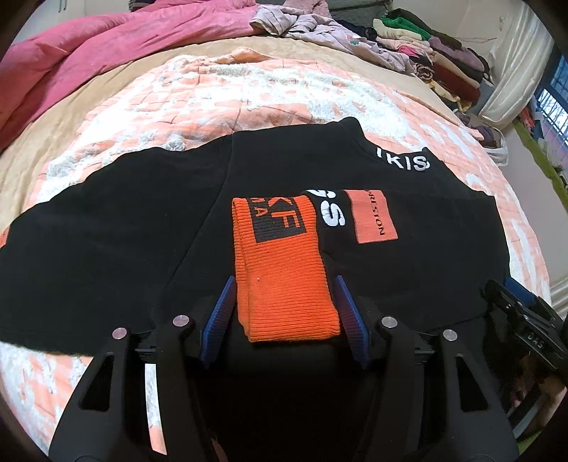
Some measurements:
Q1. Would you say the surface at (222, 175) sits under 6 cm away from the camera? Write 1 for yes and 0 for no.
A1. 0

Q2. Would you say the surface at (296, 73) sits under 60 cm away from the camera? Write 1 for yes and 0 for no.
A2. 1

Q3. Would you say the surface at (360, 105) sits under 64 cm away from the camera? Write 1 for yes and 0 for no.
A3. 1

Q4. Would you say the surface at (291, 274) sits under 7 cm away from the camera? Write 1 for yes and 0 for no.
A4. 0

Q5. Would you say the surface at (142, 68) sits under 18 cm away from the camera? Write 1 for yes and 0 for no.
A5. 0

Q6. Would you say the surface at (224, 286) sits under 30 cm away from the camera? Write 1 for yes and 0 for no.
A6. 1

